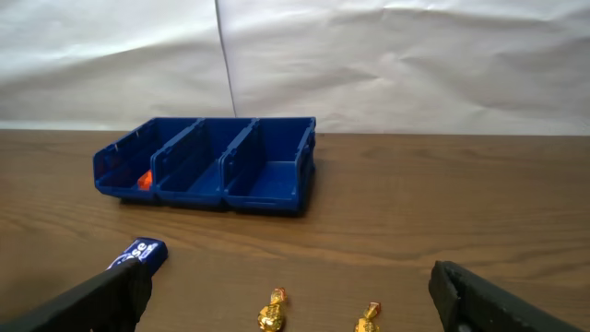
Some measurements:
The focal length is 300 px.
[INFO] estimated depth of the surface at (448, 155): 495 millimetres
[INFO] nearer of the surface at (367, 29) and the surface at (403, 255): The surface at (403, 255)
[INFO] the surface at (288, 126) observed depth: 480 millimetres
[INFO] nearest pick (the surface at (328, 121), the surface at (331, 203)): The surface at (331, 203)
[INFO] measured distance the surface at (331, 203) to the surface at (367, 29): 298 millimetres
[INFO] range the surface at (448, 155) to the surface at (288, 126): 268 millimetres
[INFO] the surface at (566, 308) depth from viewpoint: 256 millimetres
